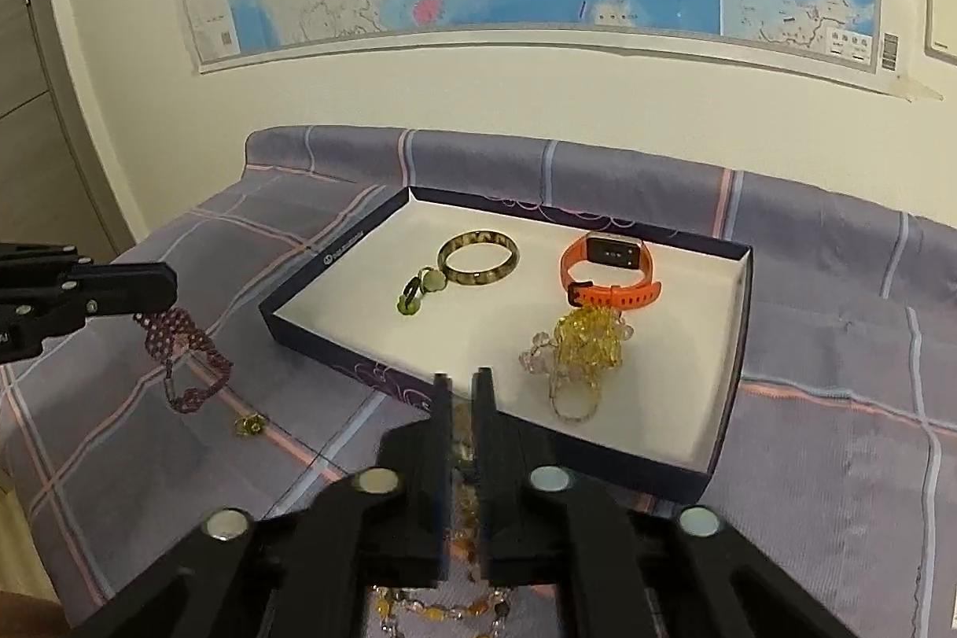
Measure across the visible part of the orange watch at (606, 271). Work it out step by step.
Actual size ~ 6.8 cm
Opposite edges: (560, 267), (652, 275)
Size in the image = sqrt((652 - 560)**2 + (275 - 267)**2) = 92 px
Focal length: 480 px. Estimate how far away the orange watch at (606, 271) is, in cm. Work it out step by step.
Distance from the camera = focal length * actual size / size in the image = 480 * 6.8 / 92 = 35.5 cm
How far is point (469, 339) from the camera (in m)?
0.309
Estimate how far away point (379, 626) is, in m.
0.168
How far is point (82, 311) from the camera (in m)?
0.154
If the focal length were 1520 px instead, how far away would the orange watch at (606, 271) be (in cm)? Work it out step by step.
Distance from the camera = focal length * actual size / size in the image = 1520 * 6.8 / 92 = 112.3 cm
